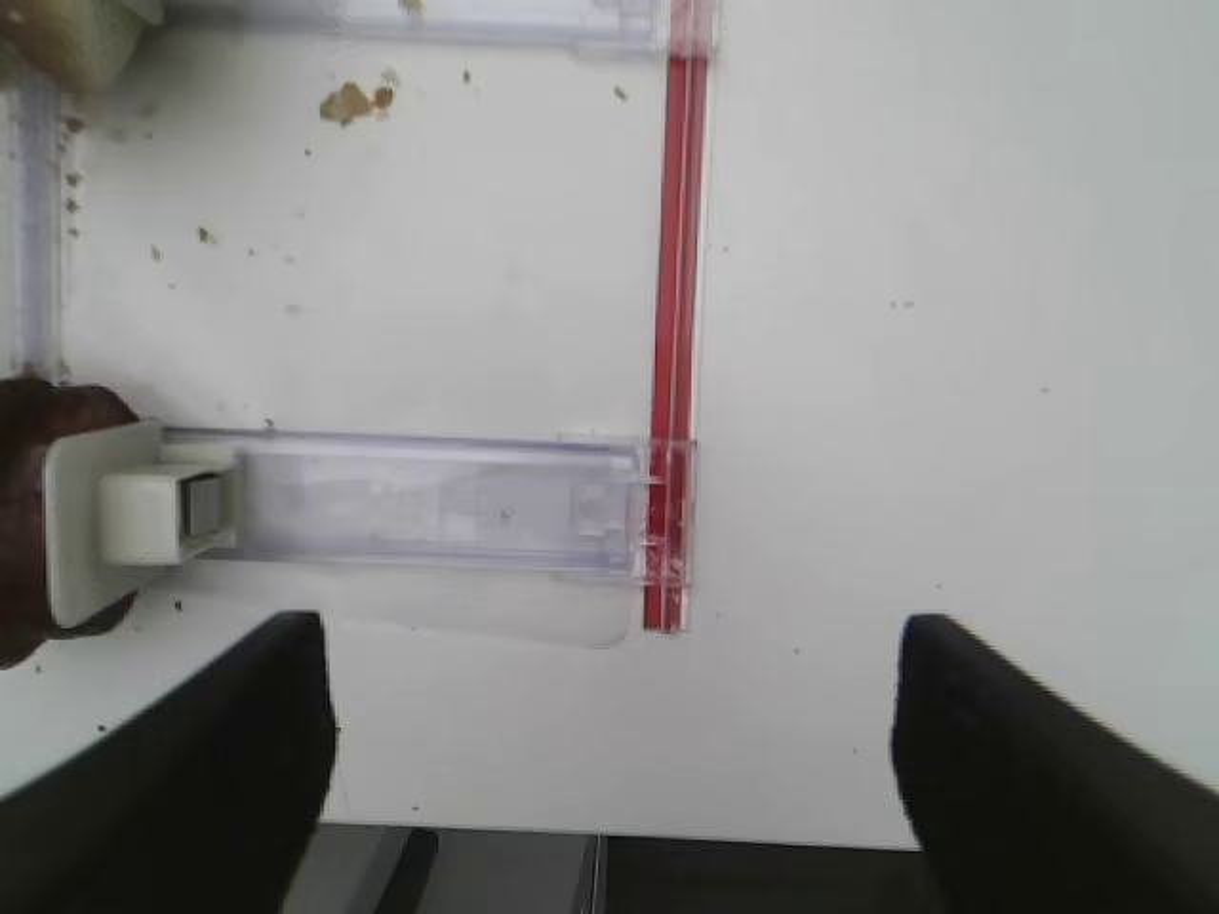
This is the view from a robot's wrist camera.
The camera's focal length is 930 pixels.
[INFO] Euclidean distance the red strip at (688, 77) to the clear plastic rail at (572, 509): 11.5 cm
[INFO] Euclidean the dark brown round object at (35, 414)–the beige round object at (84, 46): 7.6 cm
